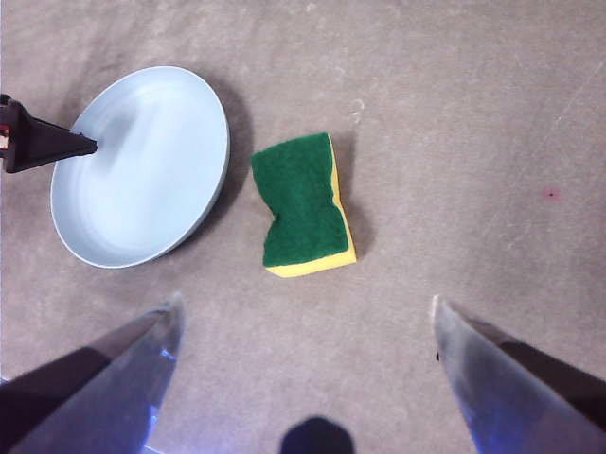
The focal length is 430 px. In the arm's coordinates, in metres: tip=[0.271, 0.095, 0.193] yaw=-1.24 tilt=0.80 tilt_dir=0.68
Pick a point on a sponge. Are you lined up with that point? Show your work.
Sponge: at (308, 240)
Where the gripper would land if lowered vertically: (394, 354)
Error right in the picture: about -0.052 m
Error up in the picture: about 0.076 m
Picture right, in the arm's axes = (cos(yaw), sin(yaw)) = (cos(-1.24), sin(-1.24)) = (0.325, -0.946)
Picture up, in the arm's axes = (-sin(yaw), cos(yaw)) = (0.946, 0.325)
Move = error right * picture right + error up * picture up = -0.052 * (0.325, -0.946) + 0.076 * (0.946, 0.325) = (0.055, 0.074) m
Goal = tip + move = (0.271, 0.095) + (0.055, 0.074) = (0.326, 0.169) m
Distance to move = sqrt(0.055^2 + 0.074^2) = 0.092 m
Lined up (within 0.02 m)? 0.092 >= 0.02, so no
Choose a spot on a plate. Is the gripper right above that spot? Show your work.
Plate: at (127, 200)
Where the gripper would land if lowered vertically: (394, 354)
Error right in the picture: about -0.250 m
Error up in the picture: about 0.147 m
Picture right, in the arm's axes = (cos(yaw), sin(yaw)) = (cos(-1.24), sin(-1.24)) = (0.325, -0.946)
Picture up, in the arm's axes = (-sin(yaw), cos(yaw)) = (0.946, 0.325)
Move = error right * picture right + error up * picture up = -0.250 * (0.325, -0.946) + 0.147 * (0.946, 0.325) = (0.058, 0.284) m
Goal = tip + move = (0.271, 0.095) + (0.058, 0.284) = (0.329, 0.379) m
Distance to move = sqrt(0.058^2 + 0.284^2) = 0.290 m
Lined up (within 0.02 m)? 0.290 >= 0.02, so no
